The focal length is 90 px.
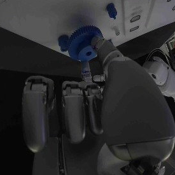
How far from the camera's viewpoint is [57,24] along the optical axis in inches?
4.66

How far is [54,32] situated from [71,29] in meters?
0.030

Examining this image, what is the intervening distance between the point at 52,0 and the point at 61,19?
3.3 centimetres

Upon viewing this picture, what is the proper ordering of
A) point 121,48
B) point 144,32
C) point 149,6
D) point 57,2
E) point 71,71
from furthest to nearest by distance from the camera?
1. point 71,71
2. point 121,48
3. point 144,32
4. point 149,6
5. point 57,2

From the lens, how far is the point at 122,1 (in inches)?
3.82

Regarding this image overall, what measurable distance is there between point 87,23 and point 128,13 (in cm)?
7.8

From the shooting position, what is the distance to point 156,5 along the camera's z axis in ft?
0.311

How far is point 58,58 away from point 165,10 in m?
0.298

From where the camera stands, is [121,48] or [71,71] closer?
[121,48]

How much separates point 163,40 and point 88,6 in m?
0.467

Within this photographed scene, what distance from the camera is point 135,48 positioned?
1.073ft

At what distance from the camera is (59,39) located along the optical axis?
14.6cm

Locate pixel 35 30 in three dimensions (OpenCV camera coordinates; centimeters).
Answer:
(-8.8, -6.8, 11.2)

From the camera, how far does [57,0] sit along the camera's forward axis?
83 millimetres

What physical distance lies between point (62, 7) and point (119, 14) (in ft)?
0.342

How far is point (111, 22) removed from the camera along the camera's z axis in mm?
146

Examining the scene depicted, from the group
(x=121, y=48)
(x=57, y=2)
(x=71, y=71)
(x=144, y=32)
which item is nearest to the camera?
(x=57, y=2)

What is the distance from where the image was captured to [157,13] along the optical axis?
117 mm

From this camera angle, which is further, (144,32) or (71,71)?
(71,71)

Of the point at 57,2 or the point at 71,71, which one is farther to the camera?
the point at 71,71

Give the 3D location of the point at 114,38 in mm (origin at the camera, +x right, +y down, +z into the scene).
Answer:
(73, -108, 207)

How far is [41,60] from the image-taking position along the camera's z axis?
0.202m

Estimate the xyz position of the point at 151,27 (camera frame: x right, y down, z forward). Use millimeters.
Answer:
(186, -142, 178)
